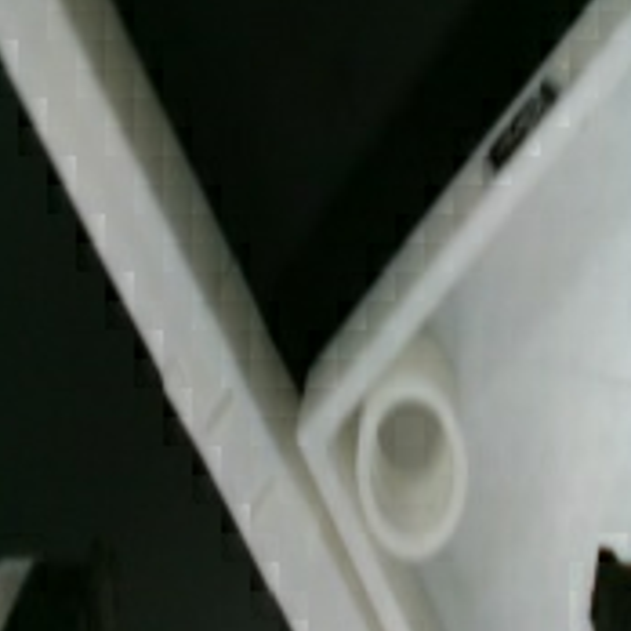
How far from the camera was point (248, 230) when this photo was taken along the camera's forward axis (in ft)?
0.65

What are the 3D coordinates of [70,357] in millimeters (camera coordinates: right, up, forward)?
(-92, -9, 216)

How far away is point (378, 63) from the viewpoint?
7.14 inches

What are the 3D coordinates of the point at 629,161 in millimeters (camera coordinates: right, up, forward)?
(95, 26, 174)

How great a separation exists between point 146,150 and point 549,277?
12.9cm

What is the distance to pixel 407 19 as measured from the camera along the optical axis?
17.8 cm

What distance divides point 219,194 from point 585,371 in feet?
0.41

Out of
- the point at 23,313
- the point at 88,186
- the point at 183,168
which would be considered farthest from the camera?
the point at 23,313

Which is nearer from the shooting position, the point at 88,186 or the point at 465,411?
the point at 88,186

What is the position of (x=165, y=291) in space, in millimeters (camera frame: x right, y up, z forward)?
(-46, 4, 174)

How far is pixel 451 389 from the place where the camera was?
18.1cm

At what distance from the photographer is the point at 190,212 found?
186 millimetres

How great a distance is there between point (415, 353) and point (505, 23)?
0.06 metres

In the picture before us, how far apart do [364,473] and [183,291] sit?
6.4 cm

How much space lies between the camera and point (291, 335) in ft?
0.66

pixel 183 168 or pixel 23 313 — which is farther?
pixel 23 313

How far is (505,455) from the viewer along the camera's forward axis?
19.7cm

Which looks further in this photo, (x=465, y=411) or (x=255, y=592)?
(x=255, y=592)

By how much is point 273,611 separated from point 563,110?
14.6 cm

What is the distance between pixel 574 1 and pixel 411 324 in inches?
2.87

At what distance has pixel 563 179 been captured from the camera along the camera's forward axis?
17.8 centimetres

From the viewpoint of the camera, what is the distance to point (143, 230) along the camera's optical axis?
17.1cm

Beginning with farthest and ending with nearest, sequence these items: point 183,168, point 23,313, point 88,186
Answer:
point 23,313 → point 183,168 → point 88,186
